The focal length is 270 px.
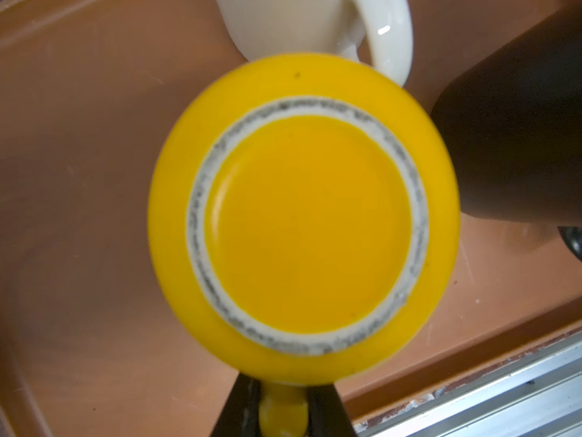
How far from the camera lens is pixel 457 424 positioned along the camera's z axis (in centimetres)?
17.5

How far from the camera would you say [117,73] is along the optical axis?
0.485 feet

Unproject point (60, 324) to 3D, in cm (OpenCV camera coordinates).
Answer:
(-13.9, 5.9, 15.7)

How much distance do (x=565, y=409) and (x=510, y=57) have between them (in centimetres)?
20.7

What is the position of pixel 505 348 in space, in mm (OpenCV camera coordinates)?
(128, 72, 163)

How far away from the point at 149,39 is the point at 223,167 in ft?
0.443

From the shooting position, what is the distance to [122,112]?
15.0cm

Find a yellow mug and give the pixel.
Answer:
[306, 224]

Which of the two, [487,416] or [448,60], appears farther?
[487,416]

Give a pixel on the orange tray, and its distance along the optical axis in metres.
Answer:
(48, 167), 0.150 metres

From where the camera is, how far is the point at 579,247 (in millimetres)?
139

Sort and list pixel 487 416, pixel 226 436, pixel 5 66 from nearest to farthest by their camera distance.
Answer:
pixel 226 436 < pixel 5 66 < pixel 487 416

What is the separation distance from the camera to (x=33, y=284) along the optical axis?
0.155 m

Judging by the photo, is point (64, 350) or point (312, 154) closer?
point (312, 154)

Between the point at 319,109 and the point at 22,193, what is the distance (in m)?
0.186

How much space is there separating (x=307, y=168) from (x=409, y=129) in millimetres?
26

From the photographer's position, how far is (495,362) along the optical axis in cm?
15.7

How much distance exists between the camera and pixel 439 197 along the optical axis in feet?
0.216

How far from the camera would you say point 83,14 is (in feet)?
0.476
